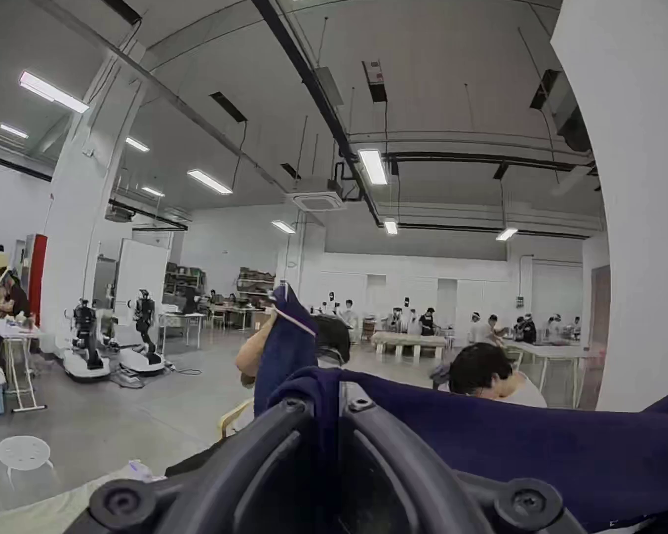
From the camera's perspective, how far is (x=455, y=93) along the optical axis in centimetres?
444.1

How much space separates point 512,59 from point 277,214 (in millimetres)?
8407

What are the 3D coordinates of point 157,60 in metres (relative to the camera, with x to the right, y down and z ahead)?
(-3.237, -3.864, 3.577)

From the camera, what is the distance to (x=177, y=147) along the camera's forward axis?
6.801m

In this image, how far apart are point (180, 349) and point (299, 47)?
5.525 metres

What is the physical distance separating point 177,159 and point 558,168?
9.514 m

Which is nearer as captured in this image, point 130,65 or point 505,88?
point 130,65

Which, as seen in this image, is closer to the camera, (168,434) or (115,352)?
(168,434)

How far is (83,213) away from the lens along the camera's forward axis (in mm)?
2893

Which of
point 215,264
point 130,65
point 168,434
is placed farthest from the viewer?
point 215,264

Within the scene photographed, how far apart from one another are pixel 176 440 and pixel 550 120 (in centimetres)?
788.4

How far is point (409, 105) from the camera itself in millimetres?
5085

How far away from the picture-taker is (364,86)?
468.1 cm

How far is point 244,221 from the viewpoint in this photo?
9.981 metres

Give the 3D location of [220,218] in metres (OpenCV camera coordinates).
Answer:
(-4.358, -1.868, 10.140)

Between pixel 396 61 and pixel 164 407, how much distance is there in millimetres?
6003

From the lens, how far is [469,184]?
25.774 feet

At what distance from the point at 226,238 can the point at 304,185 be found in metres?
5.724

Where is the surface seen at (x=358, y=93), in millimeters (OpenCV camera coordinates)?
(500, -3465, 4918)

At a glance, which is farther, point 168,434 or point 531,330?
point 531,330

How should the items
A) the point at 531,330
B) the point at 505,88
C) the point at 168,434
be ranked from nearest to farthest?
the point at 168,434, the point at 505,88, the point at 531,330

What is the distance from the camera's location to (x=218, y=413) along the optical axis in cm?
257.2

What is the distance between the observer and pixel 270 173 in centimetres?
873.3
